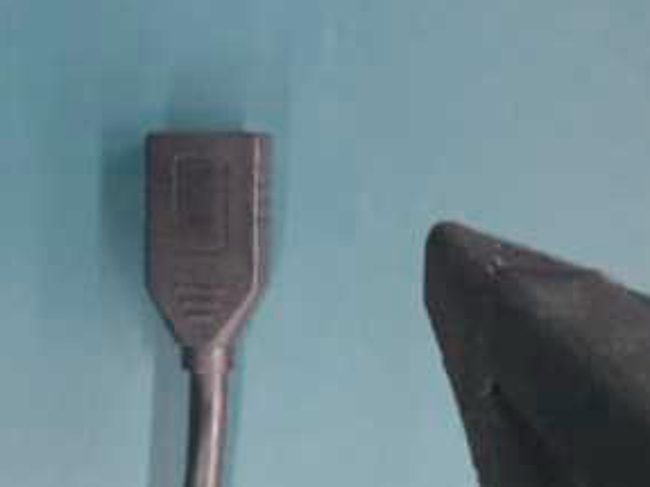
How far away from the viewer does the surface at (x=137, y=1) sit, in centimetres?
approximately 21.5 centimetres
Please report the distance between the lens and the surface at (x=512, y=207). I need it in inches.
approximately 8.8 inches
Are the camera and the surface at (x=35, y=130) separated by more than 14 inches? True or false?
false
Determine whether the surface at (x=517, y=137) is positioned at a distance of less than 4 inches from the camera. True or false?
false
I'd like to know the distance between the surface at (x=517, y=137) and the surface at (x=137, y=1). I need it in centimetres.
approximately 6.1 centimetres
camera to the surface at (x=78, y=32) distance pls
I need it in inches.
approximately 8.4 inches
